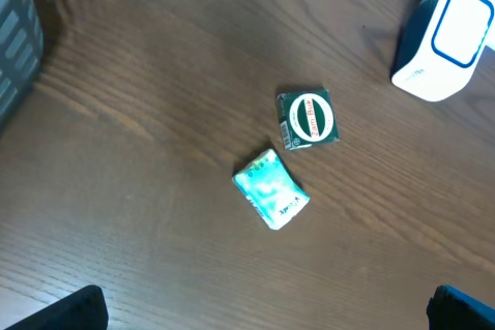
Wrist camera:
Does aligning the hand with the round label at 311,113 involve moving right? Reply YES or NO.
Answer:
YES
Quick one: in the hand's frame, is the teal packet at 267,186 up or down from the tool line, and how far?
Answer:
8.6 cm down
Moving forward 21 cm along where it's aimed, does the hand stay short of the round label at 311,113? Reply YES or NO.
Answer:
YES
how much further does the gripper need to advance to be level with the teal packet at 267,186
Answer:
25.3 cm
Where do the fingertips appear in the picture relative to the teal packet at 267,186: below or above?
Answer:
below
